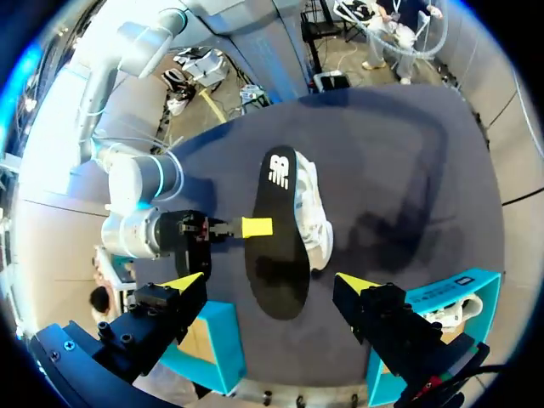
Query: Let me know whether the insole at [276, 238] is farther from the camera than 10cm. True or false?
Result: True
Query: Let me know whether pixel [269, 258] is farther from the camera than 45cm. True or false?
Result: False
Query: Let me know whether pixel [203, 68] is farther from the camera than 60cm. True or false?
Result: True
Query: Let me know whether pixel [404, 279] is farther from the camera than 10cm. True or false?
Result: True
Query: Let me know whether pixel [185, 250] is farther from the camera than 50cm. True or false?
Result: False
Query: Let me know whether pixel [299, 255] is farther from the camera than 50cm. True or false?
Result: False
